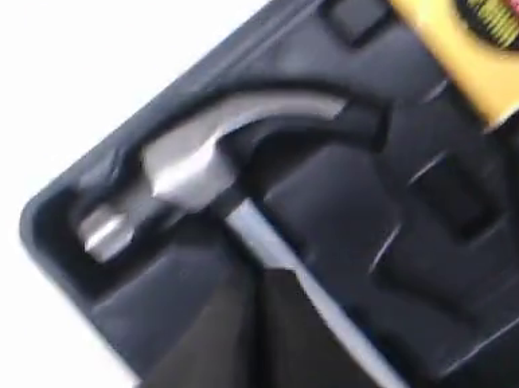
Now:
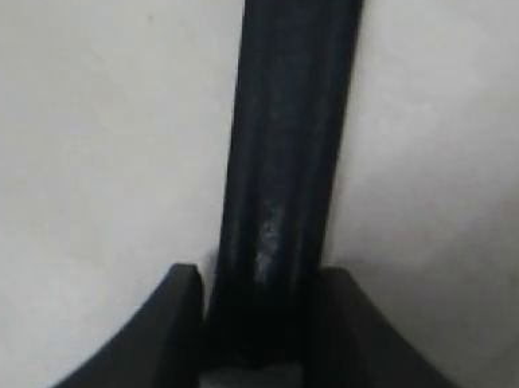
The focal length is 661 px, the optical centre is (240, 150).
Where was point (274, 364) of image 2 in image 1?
out of view
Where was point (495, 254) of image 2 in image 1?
out of view
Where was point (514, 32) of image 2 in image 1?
out of view
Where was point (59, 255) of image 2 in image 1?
out of view
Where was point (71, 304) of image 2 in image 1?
out of view
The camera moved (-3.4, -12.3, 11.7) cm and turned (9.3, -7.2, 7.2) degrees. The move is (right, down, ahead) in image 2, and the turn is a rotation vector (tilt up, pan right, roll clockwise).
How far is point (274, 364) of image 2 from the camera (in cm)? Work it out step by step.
Match in image 1: out of view, so can't triangulate
Depth by eye ≈ 11.7 cm
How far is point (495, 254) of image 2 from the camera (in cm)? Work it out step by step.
Match in image 1: out of view, so can't triangulate
Depth by eye ≈ 11.0 cm
